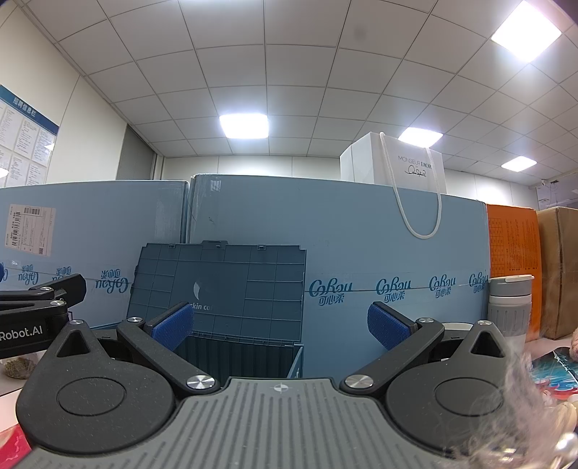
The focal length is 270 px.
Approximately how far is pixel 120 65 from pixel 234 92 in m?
1.24

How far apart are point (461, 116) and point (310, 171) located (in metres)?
2.43

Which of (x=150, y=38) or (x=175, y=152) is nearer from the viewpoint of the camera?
(x=150, y=38)

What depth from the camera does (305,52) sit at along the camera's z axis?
1886 millimetres

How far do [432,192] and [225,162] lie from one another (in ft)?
13.51

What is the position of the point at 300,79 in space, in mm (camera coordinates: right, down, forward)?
(213, -1552, 2290)

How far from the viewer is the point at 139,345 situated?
70 mm

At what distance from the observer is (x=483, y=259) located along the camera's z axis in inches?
13.67

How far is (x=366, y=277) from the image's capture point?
12.58 inches

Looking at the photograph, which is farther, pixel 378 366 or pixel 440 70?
pixel 440 70

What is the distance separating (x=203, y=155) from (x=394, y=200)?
426.5cm

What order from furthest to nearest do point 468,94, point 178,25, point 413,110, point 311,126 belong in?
point 311,126
point 413,110
point 468,94
point 178,25

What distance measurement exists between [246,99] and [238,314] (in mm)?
2899

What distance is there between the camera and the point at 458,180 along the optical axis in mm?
4034

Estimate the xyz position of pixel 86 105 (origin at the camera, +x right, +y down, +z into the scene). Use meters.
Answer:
(-2.003, -1.405, 2.030)

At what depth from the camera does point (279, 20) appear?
1522mm

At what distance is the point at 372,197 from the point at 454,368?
11.90 inches

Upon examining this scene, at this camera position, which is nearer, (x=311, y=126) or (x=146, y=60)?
(x=146, y=60)

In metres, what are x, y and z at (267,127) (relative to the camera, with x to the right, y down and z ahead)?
(-0.136, -1.453, 3.277)

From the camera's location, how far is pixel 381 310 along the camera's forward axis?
112mm

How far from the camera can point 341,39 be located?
1690 mm

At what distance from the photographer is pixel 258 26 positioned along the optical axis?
5.211ft

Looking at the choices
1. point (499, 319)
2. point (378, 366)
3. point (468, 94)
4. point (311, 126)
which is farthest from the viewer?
point (311, 126)
